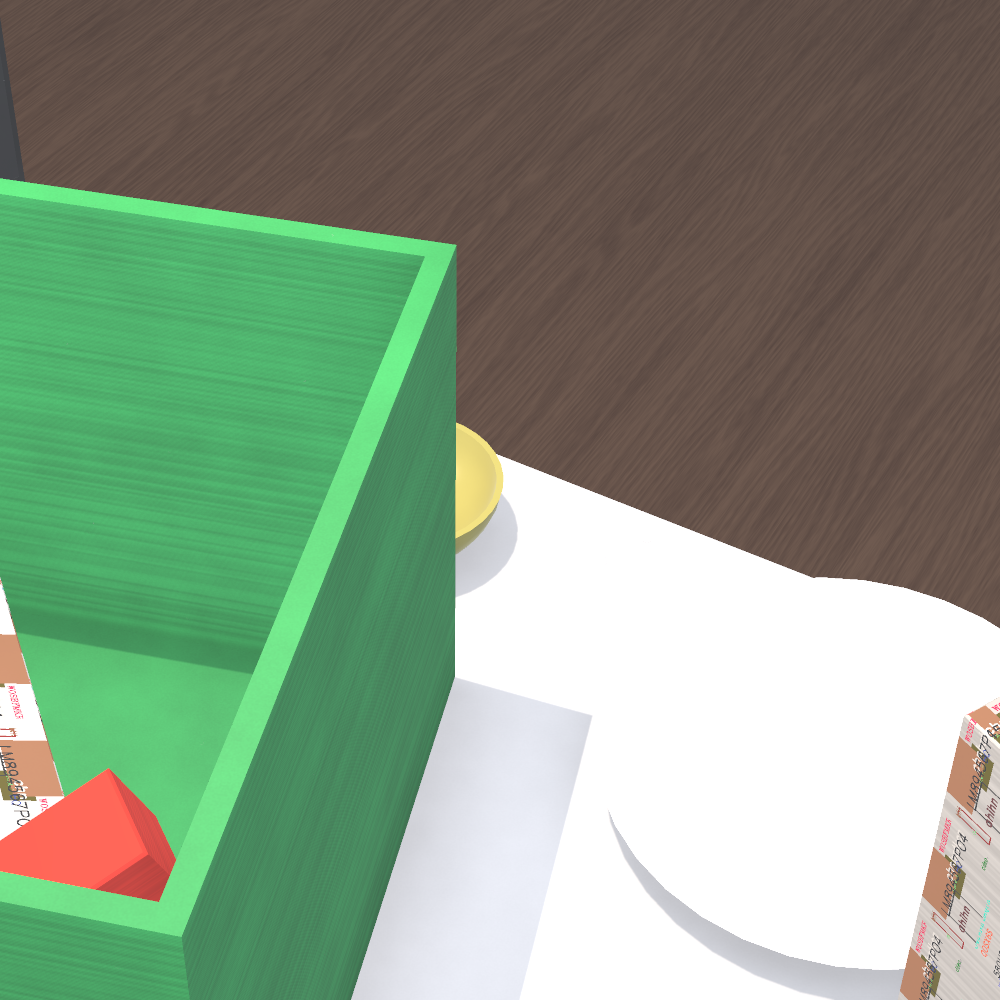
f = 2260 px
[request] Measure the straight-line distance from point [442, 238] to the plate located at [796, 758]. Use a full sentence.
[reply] The estimated distance from the plate located at [796, 758] to point [442, 238] is 1893 mm.
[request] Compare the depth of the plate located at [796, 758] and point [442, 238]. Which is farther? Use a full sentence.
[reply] Measured from the camera, the farther of the plate located at [796, 758] and point [442, 238] is point [442, 238].
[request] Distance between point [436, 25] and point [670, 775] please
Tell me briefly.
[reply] Point [436, 25] and point [670, 775] are 2342 mm apart.
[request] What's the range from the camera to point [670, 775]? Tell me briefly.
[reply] Point [670, 775] has a depth from the camera of 883 mm.
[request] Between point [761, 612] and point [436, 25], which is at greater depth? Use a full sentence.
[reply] Of point [761, 612] and point [436, 25], the camera is farther from point [436, 25].
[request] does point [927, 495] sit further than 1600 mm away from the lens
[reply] yes
